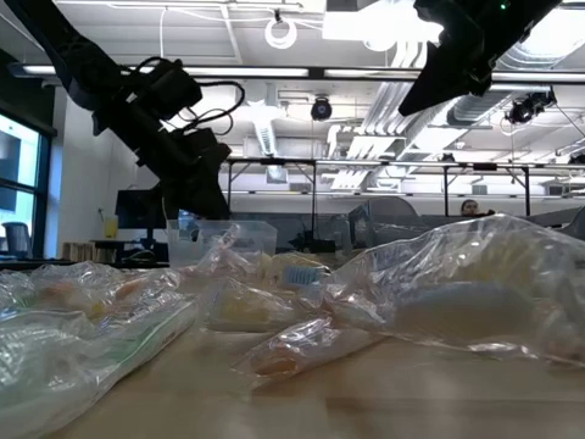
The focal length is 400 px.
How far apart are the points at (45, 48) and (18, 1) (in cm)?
5.3
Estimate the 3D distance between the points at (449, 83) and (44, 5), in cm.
48.0
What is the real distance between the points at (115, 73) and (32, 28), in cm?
10.5
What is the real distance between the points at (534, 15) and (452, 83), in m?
0.093
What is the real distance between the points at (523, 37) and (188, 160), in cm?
42.8
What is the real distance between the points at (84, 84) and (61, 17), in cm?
8.7
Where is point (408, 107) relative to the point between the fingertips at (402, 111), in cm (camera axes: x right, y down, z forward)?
0.4, -0.1, -1.0
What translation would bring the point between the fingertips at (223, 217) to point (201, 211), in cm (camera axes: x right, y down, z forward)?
-3.2, -0.9, -0.6
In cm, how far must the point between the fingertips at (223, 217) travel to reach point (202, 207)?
3.5
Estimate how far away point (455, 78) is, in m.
0.413
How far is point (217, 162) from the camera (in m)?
0.514
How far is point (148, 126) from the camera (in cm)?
53.0
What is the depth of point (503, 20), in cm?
38.7
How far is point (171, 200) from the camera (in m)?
0.607
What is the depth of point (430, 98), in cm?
43.5
